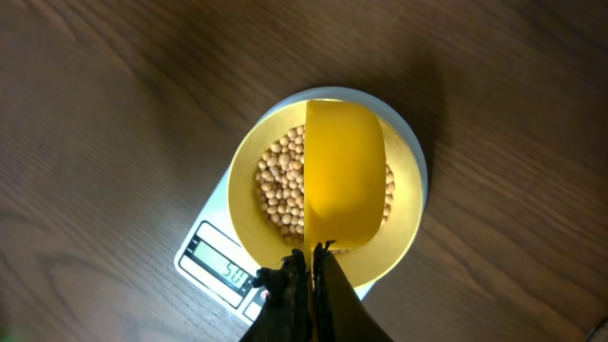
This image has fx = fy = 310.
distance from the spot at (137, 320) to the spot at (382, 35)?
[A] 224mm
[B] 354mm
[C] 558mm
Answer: B
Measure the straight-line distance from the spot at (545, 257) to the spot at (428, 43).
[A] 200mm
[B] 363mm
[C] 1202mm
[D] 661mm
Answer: A
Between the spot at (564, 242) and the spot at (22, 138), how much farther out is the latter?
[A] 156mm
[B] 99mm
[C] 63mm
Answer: C
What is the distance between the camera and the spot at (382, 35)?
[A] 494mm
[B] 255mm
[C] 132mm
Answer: B
